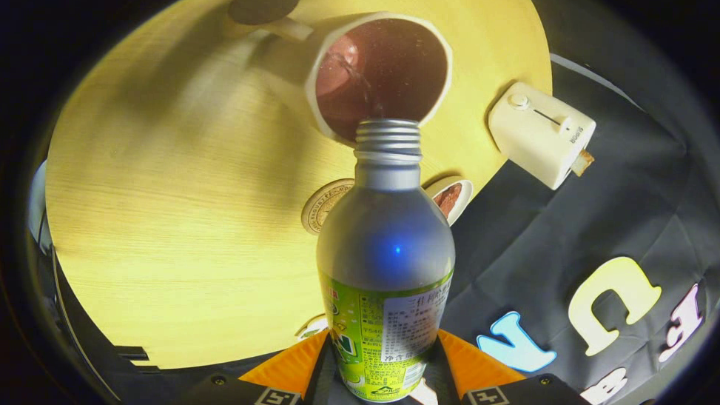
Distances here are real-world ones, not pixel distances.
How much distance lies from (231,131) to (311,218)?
166 mm

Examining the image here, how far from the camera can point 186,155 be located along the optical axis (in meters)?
0.184

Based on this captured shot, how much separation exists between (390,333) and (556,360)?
31.23 inches

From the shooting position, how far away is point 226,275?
0.964 ft

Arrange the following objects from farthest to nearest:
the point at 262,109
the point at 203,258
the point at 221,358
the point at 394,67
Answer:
the point at 221,358, the point at 203,258, the point at 262,109, the point at 394,67

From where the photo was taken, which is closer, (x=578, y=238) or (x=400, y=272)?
(x=400, y=272)

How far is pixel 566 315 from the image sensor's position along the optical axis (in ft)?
1.389

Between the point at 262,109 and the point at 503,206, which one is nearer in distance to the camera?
the point at 262,109

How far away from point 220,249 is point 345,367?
234 millimetres

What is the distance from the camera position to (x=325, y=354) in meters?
0.101

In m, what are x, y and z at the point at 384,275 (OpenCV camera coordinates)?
(0.008, 0.028, 0.079)

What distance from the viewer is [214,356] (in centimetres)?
38.4

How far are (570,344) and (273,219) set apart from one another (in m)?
0.845

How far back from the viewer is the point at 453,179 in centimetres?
42.2

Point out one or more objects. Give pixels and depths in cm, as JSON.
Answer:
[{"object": "bottle", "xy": [385, 257], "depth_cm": 7.9}, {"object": "cup", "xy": [377, 72], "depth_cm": 18.0}]

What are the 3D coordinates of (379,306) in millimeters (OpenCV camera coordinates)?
(7, 44, 82)

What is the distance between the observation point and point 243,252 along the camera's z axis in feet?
0.952

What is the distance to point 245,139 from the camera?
21.1 centimetres
